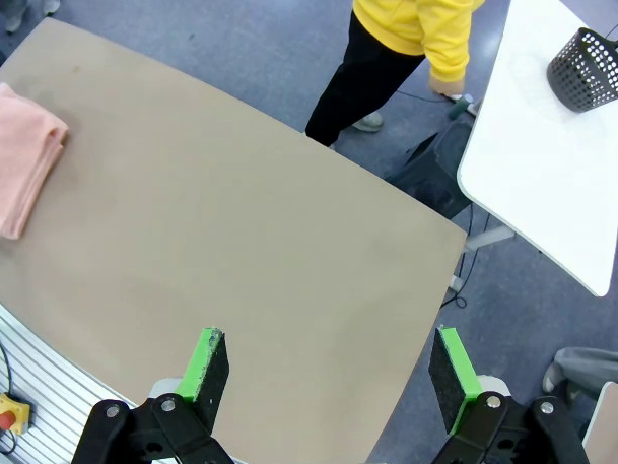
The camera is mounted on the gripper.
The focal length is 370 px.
Of the spot at [306, 95] and the spot at [119, 112], the more remote from the camera is the spot at [306, 95].
A string stretched from the spot at [143, 114] to the spot at [250, 391] would measure 56.8 centimetres.
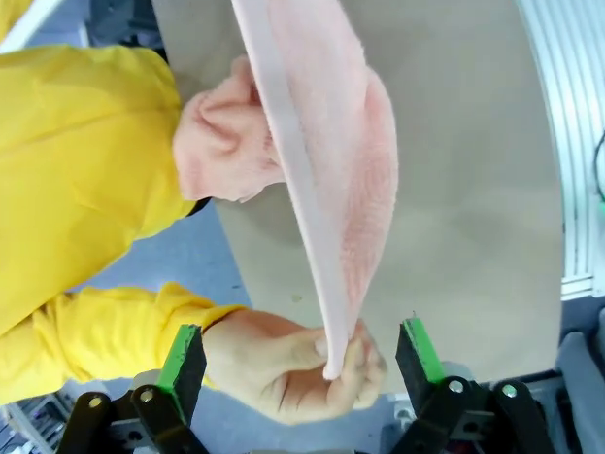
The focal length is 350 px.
Of the spot at [4, 198] and the spot at [146, 111], the more remote from the camera is the spot at [146, 111].
A string stretched from the spot at [137, 341] to the spot at [50, 295] would measure 18.8 centimetres.
